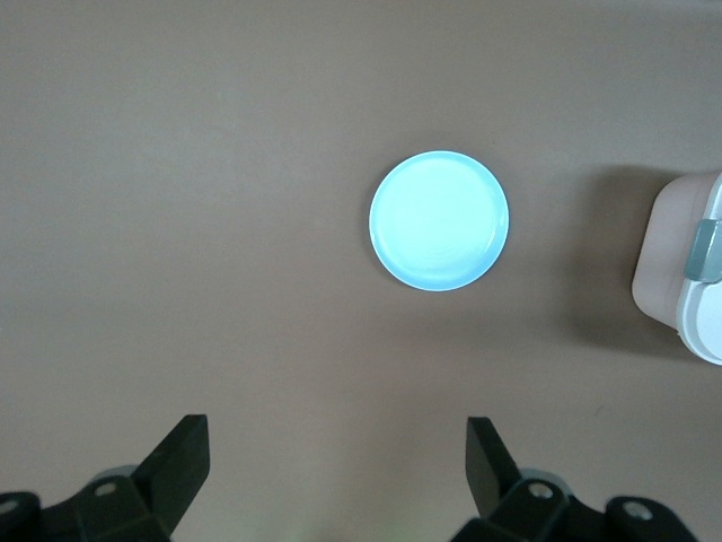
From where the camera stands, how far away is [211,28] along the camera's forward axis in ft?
1.837

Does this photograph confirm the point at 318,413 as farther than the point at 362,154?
Yes

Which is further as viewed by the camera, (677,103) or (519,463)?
(519,463)

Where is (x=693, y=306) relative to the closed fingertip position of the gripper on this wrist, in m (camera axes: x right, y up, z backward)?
(0.362, 0.029, -0.299)

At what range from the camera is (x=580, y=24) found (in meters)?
0.558

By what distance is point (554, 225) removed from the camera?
23.64 inches

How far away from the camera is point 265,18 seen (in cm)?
55.8

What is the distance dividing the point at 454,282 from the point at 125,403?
0.512 meters

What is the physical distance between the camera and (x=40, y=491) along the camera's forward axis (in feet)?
2.190

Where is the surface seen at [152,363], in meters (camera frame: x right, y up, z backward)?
(-0.309, -0.127, -0.634)

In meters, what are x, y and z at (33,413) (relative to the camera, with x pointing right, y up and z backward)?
(-0.495, -0.206, -0.647)

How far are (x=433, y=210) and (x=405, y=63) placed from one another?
0.636 feet

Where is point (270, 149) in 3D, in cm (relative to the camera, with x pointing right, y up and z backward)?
(-12.6, 16.9, -58.5)

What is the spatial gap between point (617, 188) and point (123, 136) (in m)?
0.672

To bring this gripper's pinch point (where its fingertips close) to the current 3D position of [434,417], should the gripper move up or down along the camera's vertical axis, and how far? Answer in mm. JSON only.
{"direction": "down", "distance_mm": 147}

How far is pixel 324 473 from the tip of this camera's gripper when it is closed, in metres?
0.555

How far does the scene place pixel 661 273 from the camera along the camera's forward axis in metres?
0.532

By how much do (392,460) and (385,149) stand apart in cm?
45.3

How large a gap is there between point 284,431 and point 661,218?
23.39 inches

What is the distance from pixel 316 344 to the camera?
62.9cm

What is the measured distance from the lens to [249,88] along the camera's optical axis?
57.2cm

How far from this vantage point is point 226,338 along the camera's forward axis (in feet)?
2.060

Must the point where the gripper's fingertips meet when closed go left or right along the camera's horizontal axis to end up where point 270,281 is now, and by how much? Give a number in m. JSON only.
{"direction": "left", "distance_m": 0.122}

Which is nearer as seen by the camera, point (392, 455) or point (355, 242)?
point (355, 242)

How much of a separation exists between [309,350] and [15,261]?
43.2 centimetres
